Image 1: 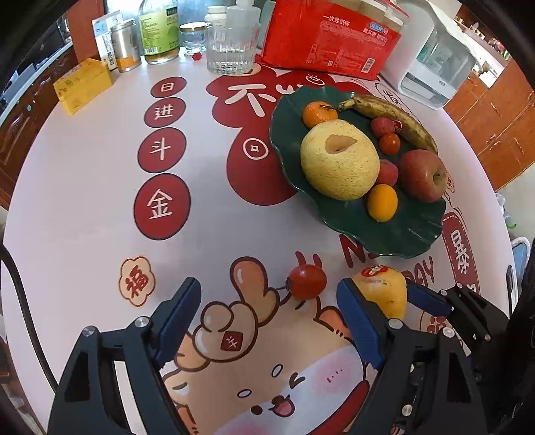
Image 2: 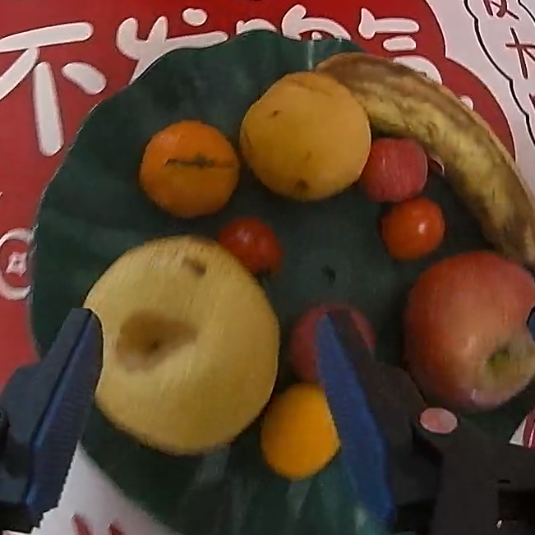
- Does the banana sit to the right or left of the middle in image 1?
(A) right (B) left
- (A)
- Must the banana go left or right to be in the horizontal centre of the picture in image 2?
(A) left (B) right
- (A)
